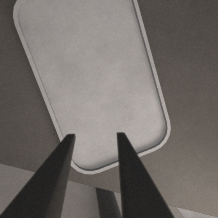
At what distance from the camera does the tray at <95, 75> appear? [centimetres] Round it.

about 28 cm

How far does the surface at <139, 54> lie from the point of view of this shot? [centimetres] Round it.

about 28 cm

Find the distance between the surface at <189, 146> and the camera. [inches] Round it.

about 13 in

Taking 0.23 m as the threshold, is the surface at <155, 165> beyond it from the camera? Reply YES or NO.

YES

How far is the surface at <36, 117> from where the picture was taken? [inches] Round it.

about 11 in

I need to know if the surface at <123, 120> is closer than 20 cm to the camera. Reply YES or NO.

NO

